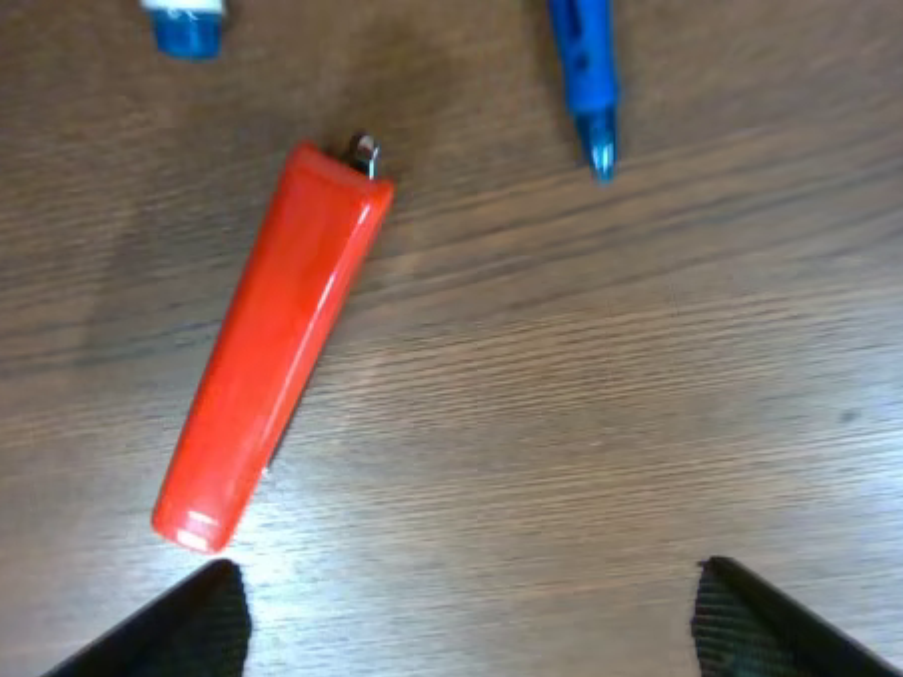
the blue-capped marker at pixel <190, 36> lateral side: left
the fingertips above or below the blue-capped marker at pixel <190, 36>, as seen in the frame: below
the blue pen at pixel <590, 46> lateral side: right
